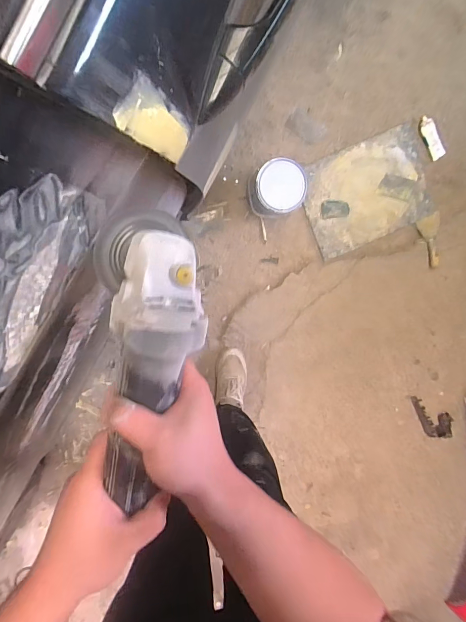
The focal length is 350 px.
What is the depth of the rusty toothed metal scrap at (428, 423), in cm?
135.6
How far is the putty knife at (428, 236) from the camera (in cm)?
125.7
